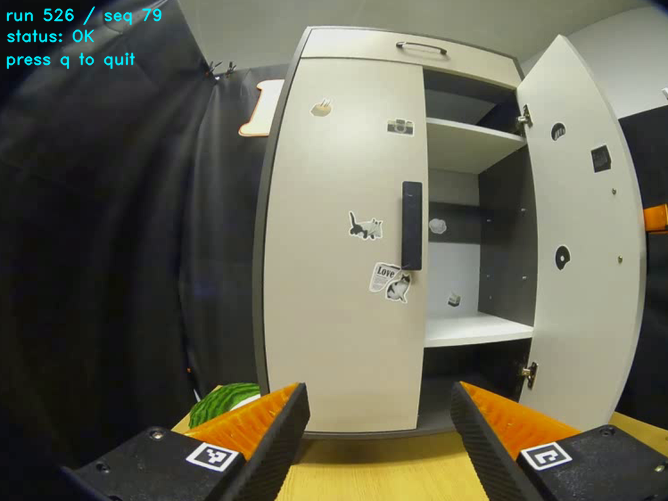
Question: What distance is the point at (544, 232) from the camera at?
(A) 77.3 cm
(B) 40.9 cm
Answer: B

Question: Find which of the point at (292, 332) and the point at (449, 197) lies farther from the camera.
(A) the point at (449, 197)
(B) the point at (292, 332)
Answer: A

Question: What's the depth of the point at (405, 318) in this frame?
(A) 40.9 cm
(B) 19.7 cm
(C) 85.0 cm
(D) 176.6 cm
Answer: A

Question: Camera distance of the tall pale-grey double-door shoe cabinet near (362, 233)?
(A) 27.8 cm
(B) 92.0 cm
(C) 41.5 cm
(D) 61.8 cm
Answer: C

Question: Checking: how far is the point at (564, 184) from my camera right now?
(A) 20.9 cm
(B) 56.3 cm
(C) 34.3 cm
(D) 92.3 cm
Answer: C

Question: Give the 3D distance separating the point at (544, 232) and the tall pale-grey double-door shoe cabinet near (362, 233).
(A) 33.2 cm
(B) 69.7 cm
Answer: A

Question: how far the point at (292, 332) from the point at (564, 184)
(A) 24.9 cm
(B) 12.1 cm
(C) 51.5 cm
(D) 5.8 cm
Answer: C

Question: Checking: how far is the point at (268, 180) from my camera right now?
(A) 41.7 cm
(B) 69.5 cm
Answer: A

